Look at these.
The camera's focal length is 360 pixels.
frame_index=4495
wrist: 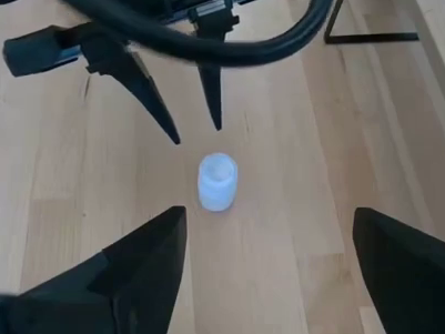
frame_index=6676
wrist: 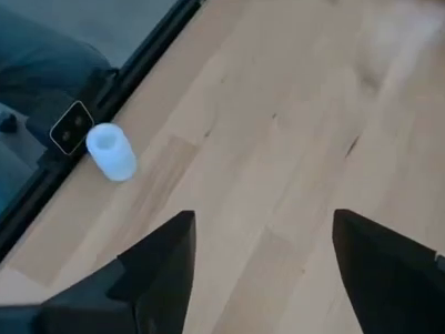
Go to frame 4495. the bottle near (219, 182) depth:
11.2 in.
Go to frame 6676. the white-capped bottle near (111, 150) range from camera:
11.7 in.
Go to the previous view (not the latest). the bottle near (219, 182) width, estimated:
1.2 in.
